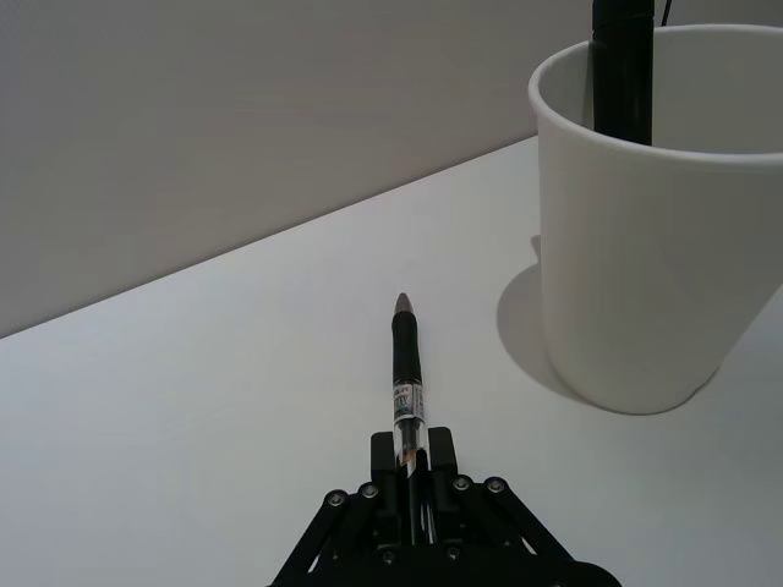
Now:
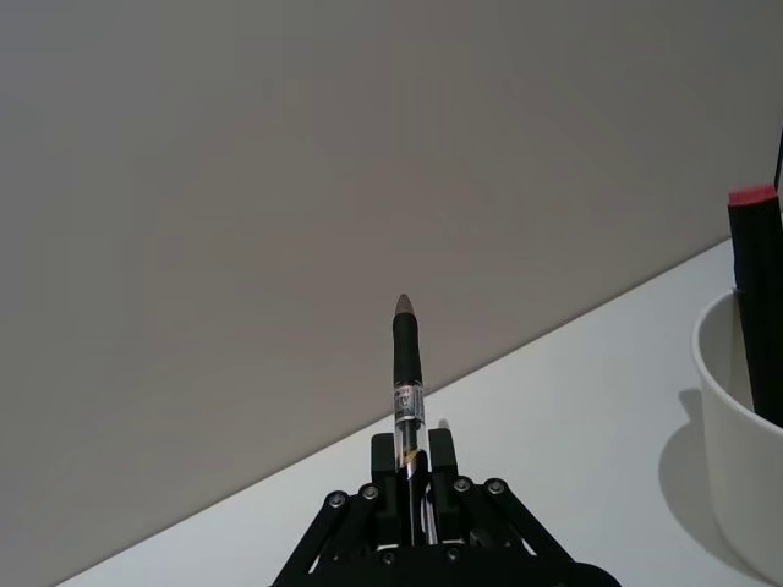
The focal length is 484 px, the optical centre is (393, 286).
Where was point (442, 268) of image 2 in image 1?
[273, 69]
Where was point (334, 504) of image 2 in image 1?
on the gripper
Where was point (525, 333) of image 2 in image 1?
[379, 181]
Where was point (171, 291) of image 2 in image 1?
out of view
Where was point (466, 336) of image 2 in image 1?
[307, 173]
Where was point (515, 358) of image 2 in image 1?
[364, 206]
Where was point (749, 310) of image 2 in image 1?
[602, 57]
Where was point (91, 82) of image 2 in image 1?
out of view
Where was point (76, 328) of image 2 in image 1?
out of view
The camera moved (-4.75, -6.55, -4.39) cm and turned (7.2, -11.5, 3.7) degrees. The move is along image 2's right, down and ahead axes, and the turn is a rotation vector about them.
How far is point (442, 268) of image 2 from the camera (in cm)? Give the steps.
Same point in image 1: (273, 69)
Lens distortion: small
With the camera's turn undone = (273, 69) rotated by (-7.2, 11.5, -3.7) degrees = (365, 148)
Shift in y = 148 − 268 = -120 px
Pixels from centre = 148 − 286 = -138 px
Depth = (focal length × move down − pixels from centre × move ahead) ÷ shift = (484 × (-6.55) − (-138) × (-4.39)) ÷ (-120) = (-3170.2 − 605.82) ÷ (-120) = -3776.02 ÷ (-120) = 31.5 cm
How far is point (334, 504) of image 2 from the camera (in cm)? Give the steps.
Same point in image 1: it moves with the camera, so can't triangulate
Depth ≈ 14.8 cm
